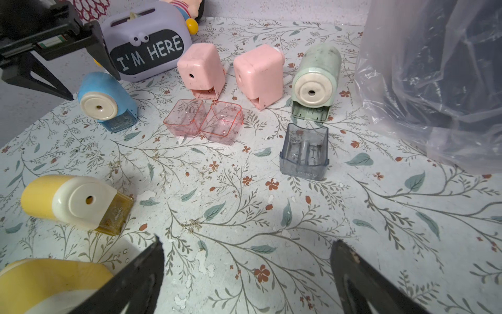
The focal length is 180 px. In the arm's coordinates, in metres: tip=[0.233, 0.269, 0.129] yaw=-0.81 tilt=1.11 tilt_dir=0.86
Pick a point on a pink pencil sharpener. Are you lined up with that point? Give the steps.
Pink pencil sharpener: at (258, 64)
Where the gripper would land if lowered straight down: (270, 273)
Offset right in the picture: about 0.008 m, ignoring height (the point only appears left of the landing spot because of the viewpoint)
Offset up in the picture: about 0.231 m
Picture right, in the arm's axes = (cos(yaw), sin(yaw)) = (cos(-0.81), sin(-0.81)) = (0.689, -0.724)
Picture up, in the arm's axes = (-sin(yaw), cos(yaw)) = (0.724, 0.689)
Move = offset right * picture right + offset up * picture up = 0.008 * (0.689, -0.724) + 0.231 * (0.724, 0.689) = (0.173, 0.153) m
Goal = tip + move = (0.233, 0.269) + (0.173, 0.153) = (0.406, 0.422) m
Length of the move = sqrt(0.173^2 + 0.153^2) = 0.231 m
Lined up (within 0.02 m)? 0.231 >= 0.02, so no
